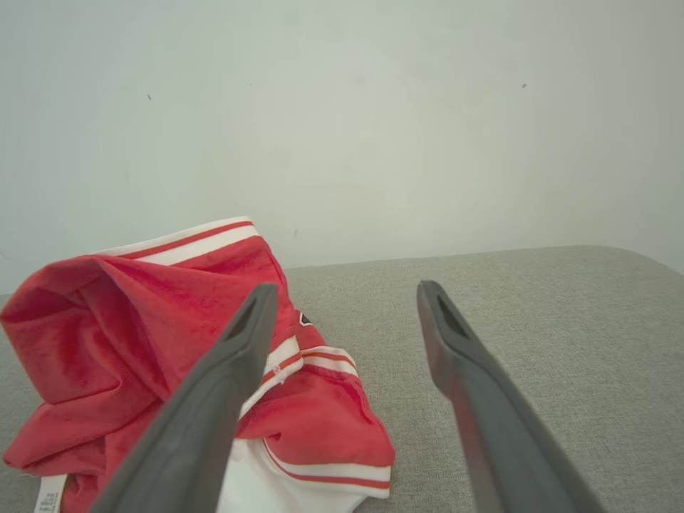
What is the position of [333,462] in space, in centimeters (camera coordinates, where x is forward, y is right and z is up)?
(17.1, -0.4, -10.6)

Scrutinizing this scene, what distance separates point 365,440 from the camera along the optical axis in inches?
6.89

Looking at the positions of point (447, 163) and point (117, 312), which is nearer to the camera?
point (117, 312)

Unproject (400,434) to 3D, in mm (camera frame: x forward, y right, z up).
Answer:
(211, 37, -113)

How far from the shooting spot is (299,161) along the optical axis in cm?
58.3

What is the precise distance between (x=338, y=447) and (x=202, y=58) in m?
0.578

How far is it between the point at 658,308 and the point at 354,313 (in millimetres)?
285

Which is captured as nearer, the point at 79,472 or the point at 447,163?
the point at 79,472

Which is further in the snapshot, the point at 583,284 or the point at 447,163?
the point at 447,163

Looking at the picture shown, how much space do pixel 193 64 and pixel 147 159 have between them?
0.558 feet

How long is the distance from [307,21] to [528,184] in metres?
0.417

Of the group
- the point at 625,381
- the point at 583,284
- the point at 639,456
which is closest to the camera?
the point at 639,456

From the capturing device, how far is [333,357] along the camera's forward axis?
0.730 ft

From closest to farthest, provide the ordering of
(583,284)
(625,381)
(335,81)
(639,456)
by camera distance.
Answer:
(639,456) < (625,381) < (583,284) < (335,81)

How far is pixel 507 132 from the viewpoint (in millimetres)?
539

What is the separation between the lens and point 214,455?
0.218 feet

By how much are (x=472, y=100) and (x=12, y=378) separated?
25.38 inches

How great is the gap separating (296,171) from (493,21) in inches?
14.04

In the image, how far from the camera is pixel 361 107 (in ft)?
1.796

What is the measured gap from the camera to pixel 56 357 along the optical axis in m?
0.187

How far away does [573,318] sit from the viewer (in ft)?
0.971

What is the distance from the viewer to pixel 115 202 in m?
0.631

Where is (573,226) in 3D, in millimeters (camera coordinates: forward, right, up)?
(577, 398, 53)
